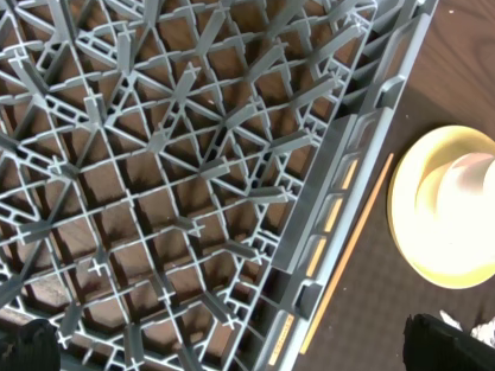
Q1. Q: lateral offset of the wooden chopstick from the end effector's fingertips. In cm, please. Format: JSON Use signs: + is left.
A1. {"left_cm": -17.5}

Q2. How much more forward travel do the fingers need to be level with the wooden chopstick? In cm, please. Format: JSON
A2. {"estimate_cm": 32.9}

